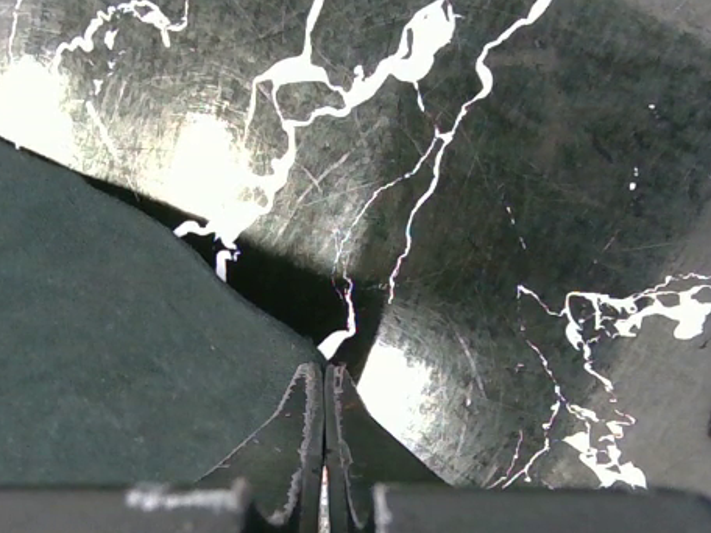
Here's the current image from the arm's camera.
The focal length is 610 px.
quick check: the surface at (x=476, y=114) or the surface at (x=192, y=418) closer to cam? surface at (x=476, y=114)
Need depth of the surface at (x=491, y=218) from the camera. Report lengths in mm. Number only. 166
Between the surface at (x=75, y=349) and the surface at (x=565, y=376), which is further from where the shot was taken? surface at (x=75, y=349)
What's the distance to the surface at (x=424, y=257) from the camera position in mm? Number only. 172
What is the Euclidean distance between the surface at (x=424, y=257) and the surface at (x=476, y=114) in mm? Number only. 40
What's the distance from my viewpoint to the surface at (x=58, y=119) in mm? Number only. 184
